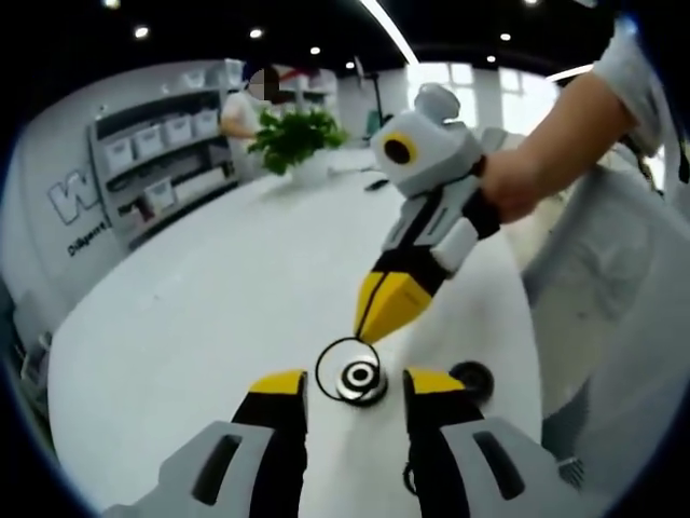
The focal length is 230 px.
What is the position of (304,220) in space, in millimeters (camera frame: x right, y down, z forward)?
(-109, -102, 509)

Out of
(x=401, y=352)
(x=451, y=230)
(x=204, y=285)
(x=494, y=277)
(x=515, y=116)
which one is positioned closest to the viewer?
(x=451, y=230)

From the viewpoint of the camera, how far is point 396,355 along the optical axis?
19.8 cm

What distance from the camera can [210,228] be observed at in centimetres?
60.6

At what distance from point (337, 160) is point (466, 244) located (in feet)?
4.194

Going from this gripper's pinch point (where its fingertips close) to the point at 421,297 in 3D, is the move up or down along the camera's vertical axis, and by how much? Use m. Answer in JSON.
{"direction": "up", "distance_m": 0.040}

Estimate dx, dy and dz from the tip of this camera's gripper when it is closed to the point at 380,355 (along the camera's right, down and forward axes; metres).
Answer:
(0.022, 0.025, 0.085)

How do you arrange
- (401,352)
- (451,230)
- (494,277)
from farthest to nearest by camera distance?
(494,277)
(401,352)
(451,230)

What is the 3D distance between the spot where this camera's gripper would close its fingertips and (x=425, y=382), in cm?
4.0

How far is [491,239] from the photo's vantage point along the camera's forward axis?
34.1 centimetres

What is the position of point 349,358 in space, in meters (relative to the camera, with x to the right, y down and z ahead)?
(-0.003, 0.087, 0.202)

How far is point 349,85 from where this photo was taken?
3.680 meters

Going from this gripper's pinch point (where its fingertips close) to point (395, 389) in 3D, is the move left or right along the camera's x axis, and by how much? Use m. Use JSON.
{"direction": "right", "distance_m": 0.032}

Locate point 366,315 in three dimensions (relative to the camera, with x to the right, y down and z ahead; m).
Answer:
(0.009, 0.032, 0.144)

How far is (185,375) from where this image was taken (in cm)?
18.9

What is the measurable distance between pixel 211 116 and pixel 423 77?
3.938 metres

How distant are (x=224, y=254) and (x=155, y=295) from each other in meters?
0.182

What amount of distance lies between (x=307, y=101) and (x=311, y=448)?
4.095 meters

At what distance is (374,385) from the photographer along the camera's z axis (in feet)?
0.516

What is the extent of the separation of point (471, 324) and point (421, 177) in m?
0.154

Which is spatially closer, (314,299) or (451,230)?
(451,230)

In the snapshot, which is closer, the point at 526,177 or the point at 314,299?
the point at 526,177

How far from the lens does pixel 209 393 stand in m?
0.173

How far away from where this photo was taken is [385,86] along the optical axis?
3599 millimetres

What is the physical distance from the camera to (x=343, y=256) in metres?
0.354

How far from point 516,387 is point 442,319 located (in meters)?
0.108

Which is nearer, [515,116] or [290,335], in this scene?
[290,335]
